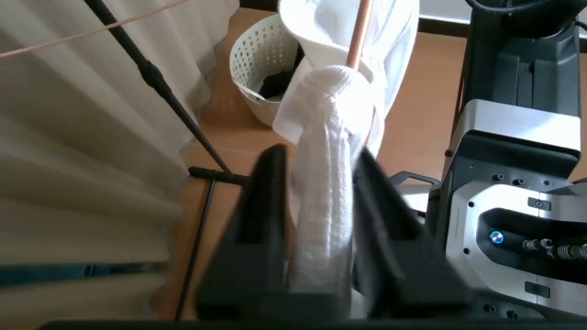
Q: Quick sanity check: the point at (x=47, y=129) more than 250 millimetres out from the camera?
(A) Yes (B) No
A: (A) Yes
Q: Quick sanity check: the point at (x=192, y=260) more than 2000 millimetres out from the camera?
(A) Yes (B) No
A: (B) No
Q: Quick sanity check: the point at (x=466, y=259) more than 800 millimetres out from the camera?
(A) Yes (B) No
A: (B) No
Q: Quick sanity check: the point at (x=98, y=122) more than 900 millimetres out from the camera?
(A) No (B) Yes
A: (A) No
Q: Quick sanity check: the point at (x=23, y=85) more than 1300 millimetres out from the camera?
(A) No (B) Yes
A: (A) No
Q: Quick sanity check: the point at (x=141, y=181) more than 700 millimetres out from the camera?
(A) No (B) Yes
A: (B) Yes
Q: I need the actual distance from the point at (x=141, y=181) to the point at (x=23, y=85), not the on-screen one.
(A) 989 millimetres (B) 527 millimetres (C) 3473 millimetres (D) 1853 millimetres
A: (B) 527 millimetres
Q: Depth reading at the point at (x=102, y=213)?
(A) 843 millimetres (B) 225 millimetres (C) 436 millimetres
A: (A) 843 millimetres
